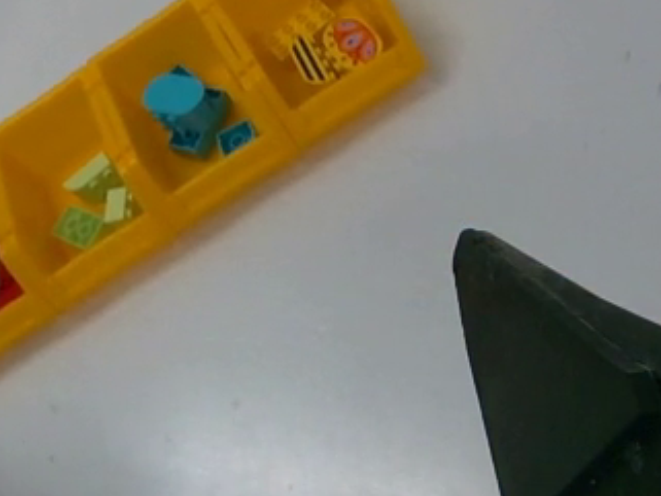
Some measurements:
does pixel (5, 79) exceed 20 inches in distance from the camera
Yes.
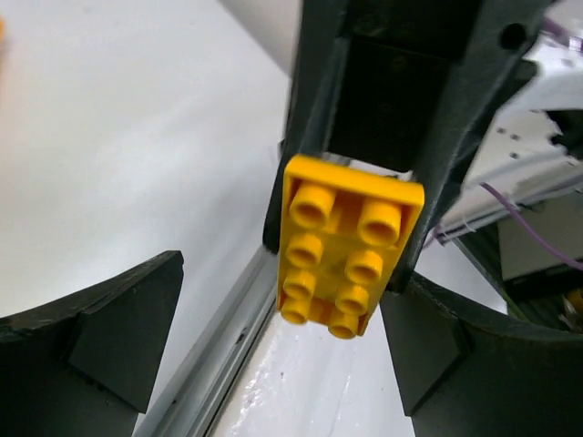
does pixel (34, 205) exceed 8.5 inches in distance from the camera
Yes.
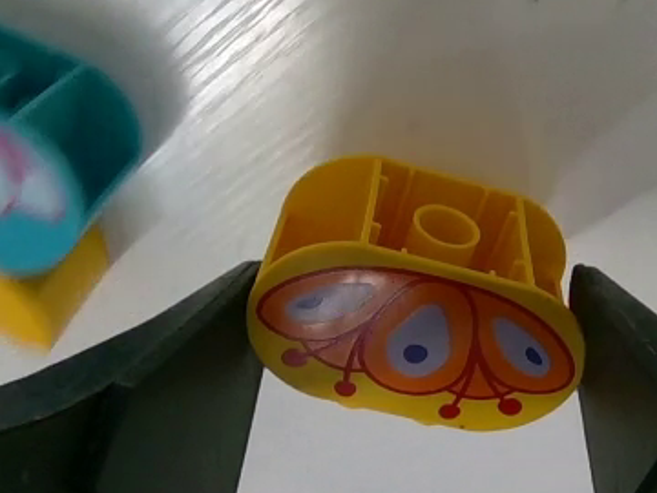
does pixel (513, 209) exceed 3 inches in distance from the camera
Yes.
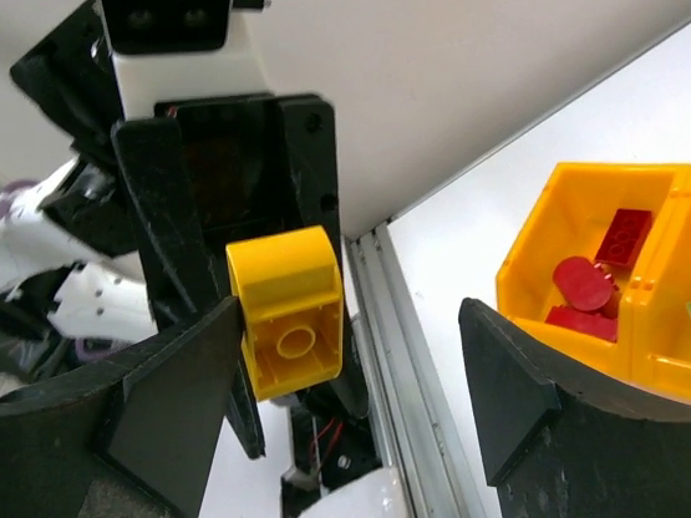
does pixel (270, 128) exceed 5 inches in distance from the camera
Yes.
